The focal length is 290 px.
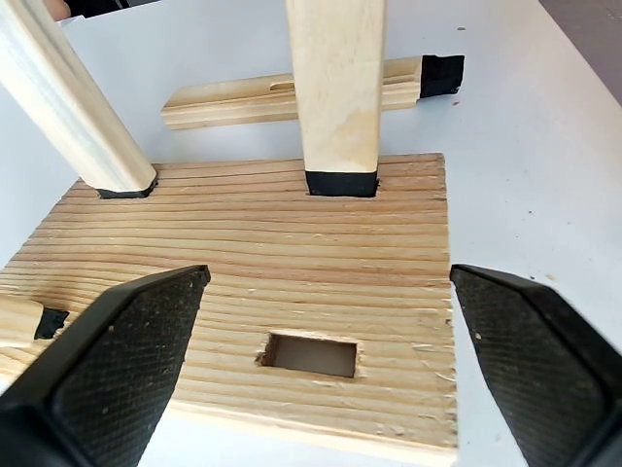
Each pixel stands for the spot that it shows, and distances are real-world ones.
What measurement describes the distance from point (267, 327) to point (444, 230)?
9.0cm

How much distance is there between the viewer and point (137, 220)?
0.573ft

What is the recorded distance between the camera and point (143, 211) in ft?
0.59

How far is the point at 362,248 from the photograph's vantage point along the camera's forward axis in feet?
0.45

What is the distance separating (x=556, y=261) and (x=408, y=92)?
0.15m

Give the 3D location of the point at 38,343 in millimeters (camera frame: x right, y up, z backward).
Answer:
(-129, -41, -134)

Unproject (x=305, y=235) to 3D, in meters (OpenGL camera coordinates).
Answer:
(-0.007, 0.009, -0.146)

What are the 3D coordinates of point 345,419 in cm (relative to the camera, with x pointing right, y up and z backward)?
(0.8, -5.6, -9.9)

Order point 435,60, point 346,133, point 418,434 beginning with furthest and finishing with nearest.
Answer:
point 435,60 > point 346,133 > point 418,434

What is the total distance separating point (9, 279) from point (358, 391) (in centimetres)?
20.3

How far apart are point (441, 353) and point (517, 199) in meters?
0.11

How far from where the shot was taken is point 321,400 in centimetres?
10.4

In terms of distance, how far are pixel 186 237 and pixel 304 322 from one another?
0.09 m

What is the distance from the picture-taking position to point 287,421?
0.10 m

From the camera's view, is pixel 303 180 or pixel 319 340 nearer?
pixel 319 340

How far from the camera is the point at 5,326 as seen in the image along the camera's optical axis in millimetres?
126

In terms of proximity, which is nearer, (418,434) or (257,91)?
(418,434)

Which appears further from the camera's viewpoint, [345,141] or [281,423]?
[345,141]

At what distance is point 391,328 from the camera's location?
113 mm

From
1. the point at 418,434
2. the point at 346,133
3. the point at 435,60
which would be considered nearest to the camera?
the point at 418,434

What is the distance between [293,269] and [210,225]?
0.194 ft

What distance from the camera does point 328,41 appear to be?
10.9 centimetres

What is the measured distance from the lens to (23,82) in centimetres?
14.0
